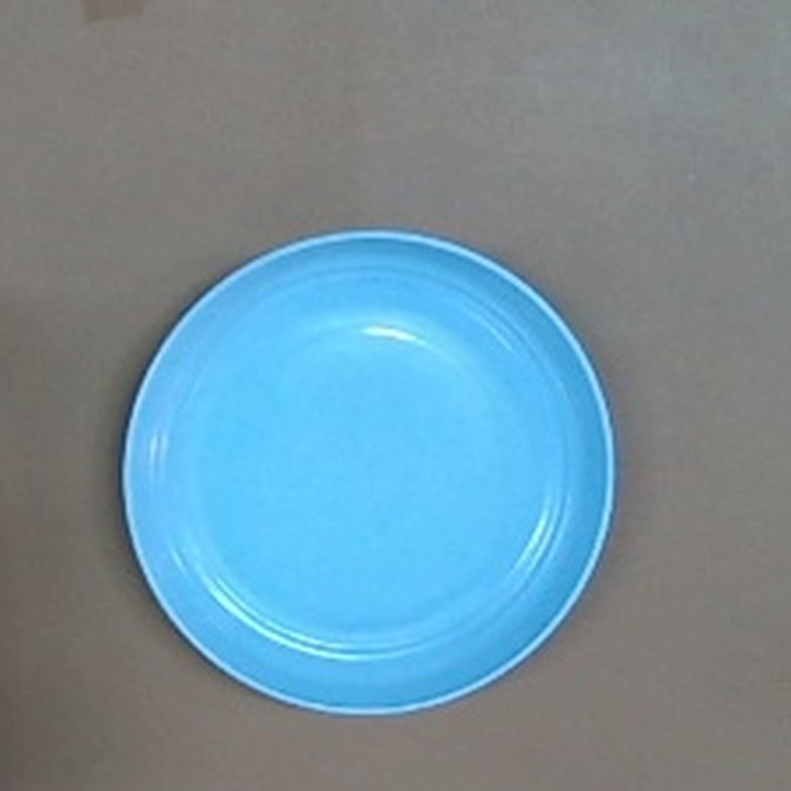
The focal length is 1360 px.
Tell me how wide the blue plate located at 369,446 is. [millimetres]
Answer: About 200 mm, judging by the image.
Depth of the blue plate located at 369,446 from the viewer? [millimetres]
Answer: 565 mm.
